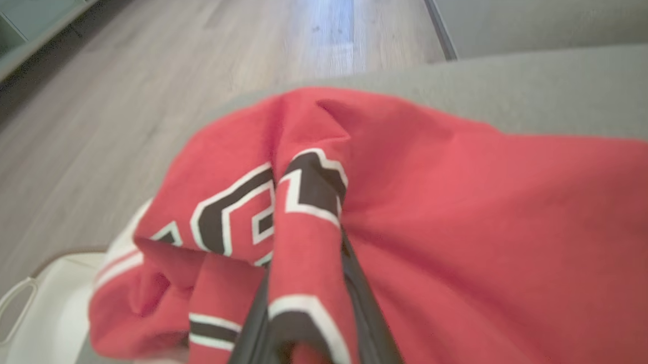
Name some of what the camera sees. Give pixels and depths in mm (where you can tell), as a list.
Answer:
- garment (457, 215)
- white basket (40, 316): 426 mm

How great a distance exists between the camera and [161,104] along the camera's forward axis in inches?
37.79

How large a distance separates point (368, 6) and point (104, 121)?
1.130 metres

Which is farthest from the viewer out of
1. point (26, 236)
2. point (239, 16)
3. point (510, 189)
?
point (239, 16)

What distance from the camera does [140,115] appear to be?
36.99 inches

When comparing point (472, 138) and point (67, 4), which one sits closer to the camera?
point (472, 138)

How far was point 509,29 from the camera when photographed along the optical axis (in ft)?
1.457

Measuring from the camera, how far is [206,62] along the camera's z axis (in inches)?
42.51

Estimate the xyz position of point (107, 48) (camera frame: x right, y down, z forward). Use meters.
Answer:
(-1.127, -0.699, 1.357)

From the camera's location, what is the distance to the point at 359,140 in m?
0.116

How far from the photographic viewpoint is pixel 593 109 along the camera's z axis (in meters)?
0.181

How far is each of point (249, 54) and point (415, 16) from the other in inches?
25.39

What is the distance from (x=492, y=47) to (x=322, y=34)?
735 millimetres

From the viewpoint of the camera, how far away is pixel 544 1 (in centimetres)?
38.9

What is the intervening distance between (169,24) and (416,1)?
121.5 cm

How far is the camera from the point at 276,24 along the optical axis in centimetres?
118.2

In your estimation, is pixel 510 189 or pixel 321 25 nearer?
pixel 510 189

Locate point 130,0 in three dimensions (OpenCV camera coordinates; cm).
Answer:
(-130.7, -123.3, 177.7)
